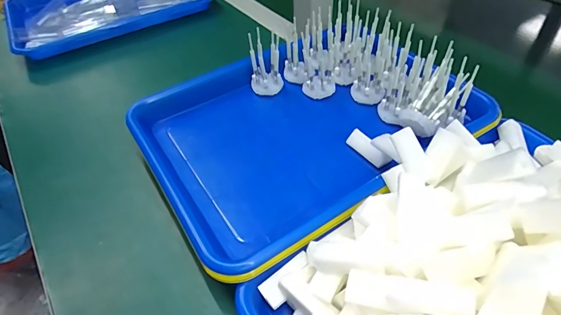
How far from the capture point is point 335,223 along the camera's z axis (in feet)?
0.981

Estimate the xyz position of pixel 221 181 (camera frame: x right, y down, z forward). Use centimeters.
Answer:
(-5.8, 2.3, 36.1)

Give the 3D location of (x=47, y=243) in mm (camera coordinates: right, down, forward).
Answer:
(-218, 81, 346)

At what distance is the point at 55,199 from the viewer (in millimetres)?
384

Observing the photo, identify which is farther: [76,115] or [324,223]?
[76,115]

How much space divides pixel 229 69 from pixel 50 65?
323 millimetres

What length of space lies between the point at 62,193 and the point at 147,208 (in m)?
0.110

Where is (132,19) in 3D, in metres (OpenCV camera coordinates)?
(-0.237, -0.221, 0.592)

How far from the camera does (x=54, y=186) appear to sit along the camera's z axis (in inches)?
15.91

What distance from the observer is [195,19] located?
65.6 centimetres

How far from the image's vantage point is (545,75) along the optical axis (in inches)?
50.65

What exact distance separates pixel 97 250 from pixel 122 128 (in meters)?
0.174

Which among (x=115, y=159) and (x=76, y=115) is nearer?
(x=115, y=159)

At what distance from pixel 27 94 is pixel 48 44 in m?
0.088

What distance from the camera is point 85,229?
35.0 centimetres

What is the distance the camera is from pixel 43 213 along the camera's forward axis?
0.365 m

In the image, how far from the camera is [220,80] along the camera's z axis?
0.447 meters

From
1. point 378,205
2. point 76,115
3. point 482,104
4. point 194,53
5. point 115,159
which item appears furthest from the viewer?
point 194,53

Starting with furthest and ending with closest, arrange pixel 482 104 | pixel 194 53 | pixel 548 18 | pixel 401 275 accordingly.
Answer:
pixel 548 18 > pixel 194 53 > pixel 482 104 > pixel 401 275

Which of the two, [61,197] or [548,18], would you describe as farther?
[548,18]

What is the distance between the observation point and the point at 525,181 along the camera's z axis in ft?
0.769

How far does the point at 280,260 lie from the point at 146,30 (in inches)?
19.80

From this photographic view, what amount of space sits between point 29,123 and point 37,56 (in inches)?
5.63
